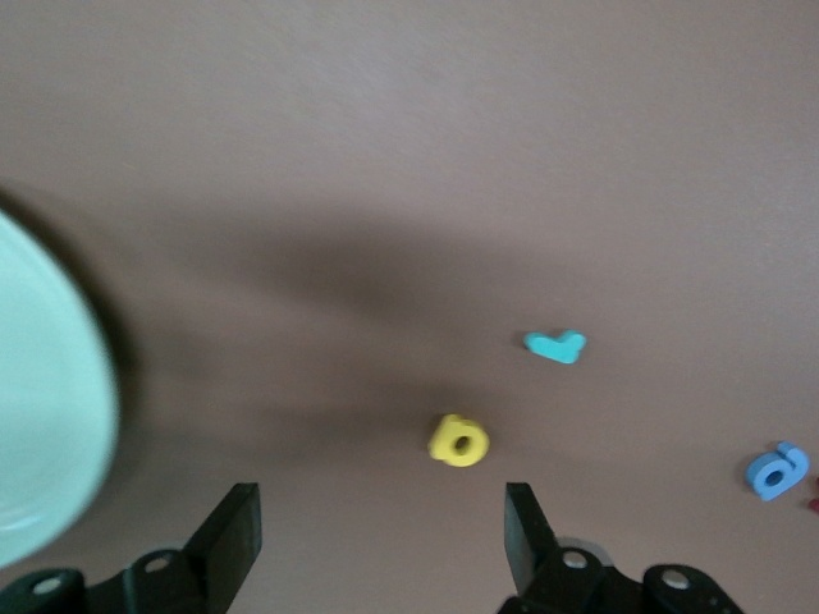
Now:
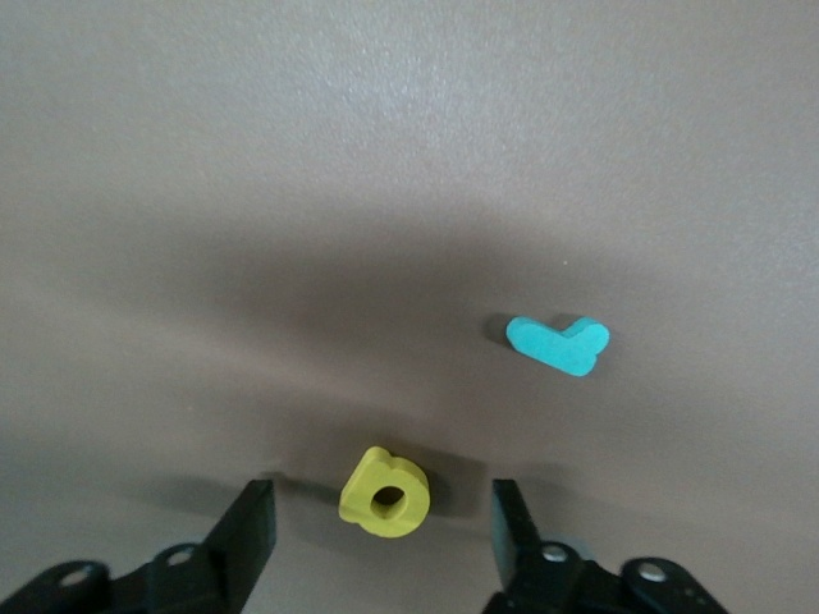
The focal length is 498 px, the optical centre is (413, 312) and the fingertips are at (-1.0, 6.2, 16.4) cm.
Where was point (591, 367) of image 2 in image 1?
[575, 358]
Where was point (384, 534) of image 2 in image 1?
[460, 464]
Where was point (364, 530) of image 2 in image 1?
[446, 463]
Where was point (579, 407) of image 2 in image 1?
[569, 381]
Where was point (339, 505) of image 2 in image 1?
[432, 449]
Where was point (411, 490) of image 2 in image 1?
[476, 437]
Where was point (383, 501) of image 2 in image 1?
[458, 445]
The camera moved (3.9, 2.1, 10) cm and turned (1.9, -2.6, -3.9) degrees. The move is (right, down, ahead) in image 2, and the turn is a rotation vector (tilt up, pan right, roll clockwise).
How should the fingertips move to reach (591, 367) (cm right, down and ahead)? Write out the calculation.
In image 1: (575, 358)
Lens distortion: small, but the shift is too small to rely on once the turn is undone
Depth by eye ≈ 14.7 cm
Right of the camera = (x − centre x) × depth ÷ focal length = (591 − 413) × 14.7 ÷ 498 = 5.3 cm
Down from the camera = (y − centre y) × depth ÷ focal length = (367 − 312) × 14.7 ÷ 498 = 1.6 cm
From the fingertips = (right, down, depth) − fingertips = (5.3, 1.6, 14.7) − (-1.0, 6.2, 16.4) = (6.3, -4.6, -1.7) cm
Between the fingers? no
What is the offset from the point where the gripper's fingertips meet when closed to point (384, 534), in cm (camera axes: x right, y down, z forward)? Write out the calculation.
In image 1: (460, 464)
Lens distortion: small
With the camera's turn undone = (460, 464) rotated by (-1.9, 2.6, 3.9) degrees = (472, 487)
Disparity in x = 472 − 384 = 88 px
Pixels from centre = 472 − 413 = 59 px
Depth = (focal length × move right − pixels from centre × move ahead) ÷ disparity = (498 × 3.9 − 59 × 10) ÷ 88 = (1942.2 − 590) ÷ 88 = 1352.2 ÷ 88 = 15.4 cm
Right of the camera = (x − centre x) × depth ÷ focal length = (384 − 413) × 15.4 ÷ 498 = -0.9 cm
Down from the camera = (y − centre y) × depth ÷ focal length = (534 − 312) × 15.4 ÷ 498 = 6.9 cm
From the fingertips = (right, down, depth) − fingertips = (-0.9, 6.9, 15.4) − (-1.0, 6.2, 16.4) = (0.1, 0.7, -1.0) cm
Between the fingers? yes
